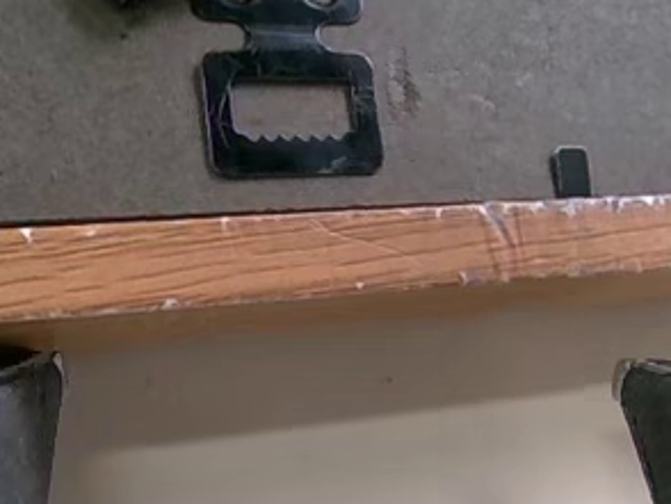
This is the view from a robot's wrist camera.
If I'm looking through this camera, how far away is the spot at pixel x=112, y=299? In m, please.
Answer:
0.089 metres.
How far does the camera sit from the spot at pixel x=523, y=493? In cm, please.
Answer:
12.1 centimetres.
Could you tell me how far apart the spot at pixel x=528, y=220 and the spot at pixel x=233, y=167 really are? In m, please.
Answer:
0.037 metres.
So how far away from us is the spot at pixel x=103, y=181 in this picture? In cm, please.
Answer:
9.7 centimetres.
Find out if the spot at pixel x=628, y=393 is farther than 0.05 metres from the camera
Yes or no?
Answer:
Yes.
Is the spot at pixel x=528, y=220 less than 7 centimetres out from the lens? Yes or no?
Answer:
No.
